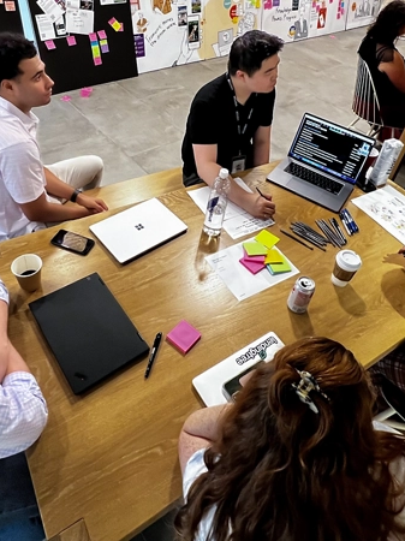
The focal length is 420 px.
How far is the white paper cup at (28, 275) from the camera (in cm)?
128.7
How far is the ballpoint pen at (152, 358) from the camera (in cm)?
116.1
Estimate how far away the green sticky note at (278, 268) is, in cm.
141.4
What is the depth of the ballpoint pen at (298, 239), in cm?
153.7
